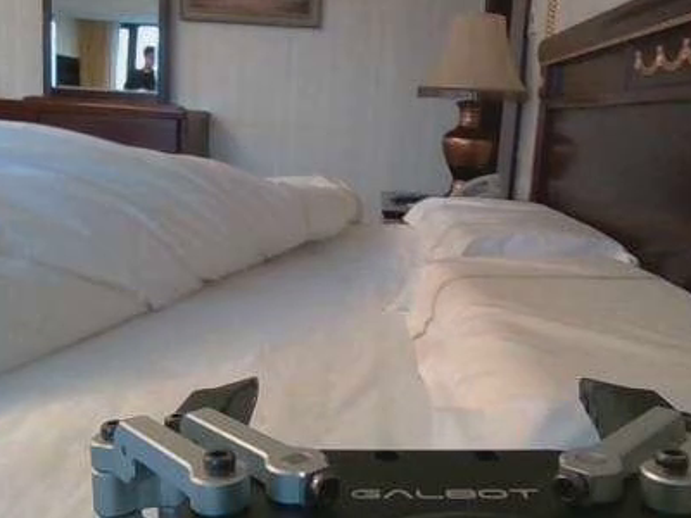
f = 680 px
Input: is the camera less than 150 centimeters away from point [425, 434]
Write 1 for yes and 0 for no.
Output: 1
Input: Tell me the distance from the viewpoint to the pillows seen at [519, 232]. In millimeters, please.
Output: Approximately 1428 millimeters.
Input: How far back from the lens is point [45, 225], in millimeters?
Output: Estimated at 897 millimeters.
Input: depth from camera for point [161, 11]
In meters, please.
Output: It's roughly 3.821 meters from the lens.
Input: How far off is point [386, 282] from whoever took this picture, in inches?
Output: 53.7 inches or so.
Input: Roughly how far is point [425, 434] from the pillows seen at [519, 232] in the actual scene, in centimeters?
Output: About 81.7 centimeters.
